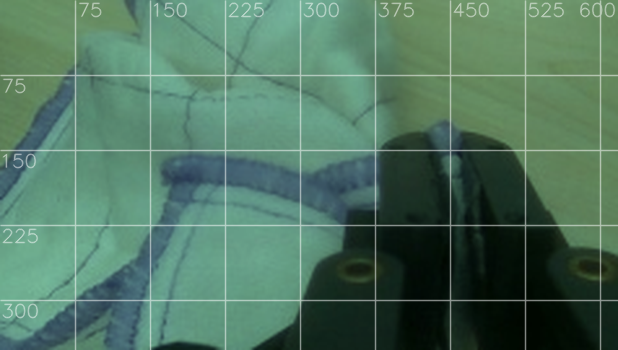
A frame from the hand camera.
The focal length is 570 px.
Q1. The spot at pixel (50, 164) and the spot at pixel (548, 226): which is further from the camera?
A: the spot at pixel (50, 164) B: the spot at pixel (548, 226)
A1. A

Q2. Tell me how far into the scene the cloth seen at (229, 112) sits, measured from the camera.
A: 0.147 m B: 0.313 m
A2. A

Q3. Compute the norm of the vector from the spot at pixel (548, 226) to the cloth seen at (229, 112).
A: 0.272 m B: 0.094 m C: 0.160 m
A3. B

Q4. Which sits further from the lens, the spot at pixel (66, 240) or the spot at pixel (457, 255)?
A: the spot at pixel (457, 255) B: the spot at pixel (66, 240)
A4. B

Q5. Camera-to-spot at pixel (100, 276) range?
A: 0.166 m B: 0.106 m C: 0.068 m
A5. A

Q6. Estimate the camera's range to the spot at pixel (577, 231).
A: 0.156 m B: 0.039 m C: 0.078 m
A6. A

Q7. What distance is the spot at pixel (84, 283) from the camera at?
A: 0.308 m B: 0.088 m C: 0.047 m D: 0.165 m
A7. D

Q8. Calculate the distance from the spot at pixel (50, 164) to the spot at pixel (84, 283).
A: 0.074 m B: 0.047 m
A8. B

